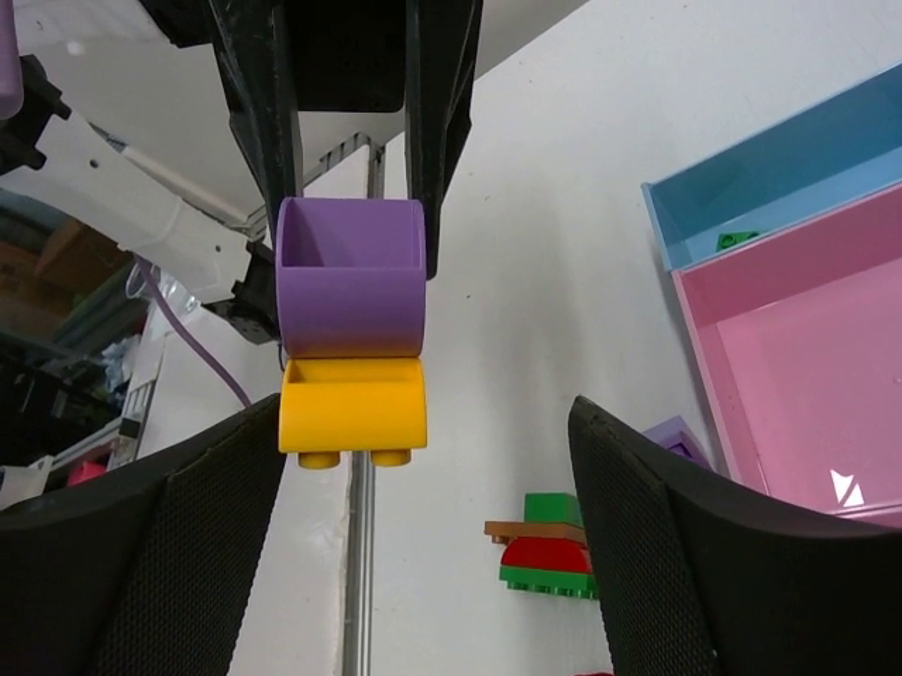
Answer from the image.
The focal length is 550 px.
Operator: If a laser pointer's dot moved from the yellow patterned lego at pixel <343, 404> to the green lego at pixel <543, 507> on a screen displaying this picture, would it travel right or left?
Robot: Right
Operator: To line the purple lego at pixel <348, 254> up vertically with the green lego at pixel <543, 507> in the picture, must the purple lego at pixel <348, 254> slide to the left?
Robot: No
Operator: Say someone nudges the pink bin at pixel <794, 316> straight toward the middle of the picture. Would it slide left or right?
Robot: Left
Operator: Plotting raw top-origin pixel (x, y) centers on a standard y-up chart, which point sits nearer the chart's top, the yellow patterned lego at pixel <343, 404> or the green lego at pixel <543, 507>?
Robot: The green lego
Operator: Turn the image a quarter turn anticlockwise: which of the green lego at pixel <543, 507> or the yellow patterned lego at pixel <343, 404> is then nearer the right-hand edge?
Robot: The green lego
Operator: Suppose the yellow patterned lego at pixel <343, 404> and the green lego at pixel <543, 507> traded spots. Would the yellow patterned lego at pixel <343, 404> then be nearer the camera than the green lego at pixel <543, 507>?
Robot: No
